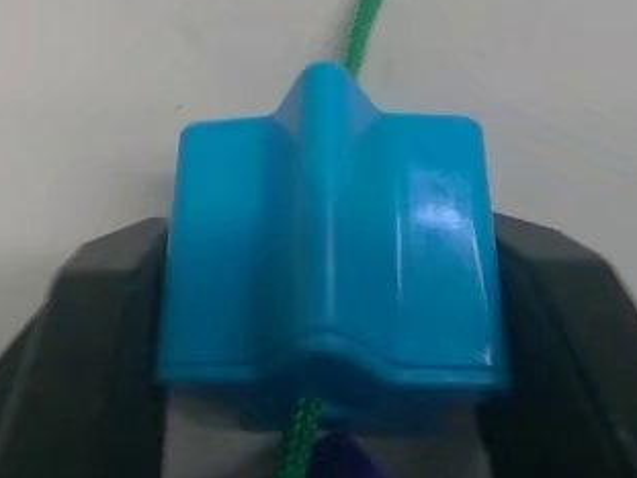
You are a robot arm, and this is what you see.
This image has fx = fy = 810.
- What is the depth value of the light blue block seen at (326, 257)? No need to be exact. Don't use digits.
- seventy-two millimetres
- What's the distance to the spot at (353, 128) from the camera position? No need to be exact. Don't use digits.
- eighty millimetres
- Guess how far the spot at (255, 64) is from the lens. No need to be exact. Don't use digits.
- one hundred twenty-one millimetres
- Let me know the depth of the spot at (246, 257). No need to be exact. Don't use digits.
- eighty millimetres
- What depth does the camera see the spot at (449, 282) at? No need to be exact. Don't use digits.
- seventy-eight millimetres
- What's the depth of the spot at (451, 335) in this frame? No need to be exact. Don't use digits.
- seventy-seven millimetres
- I want to know how far the spot at (455, 150) is from the camera. No need to be exact. Don't use digits.
- eighty-five millimetres
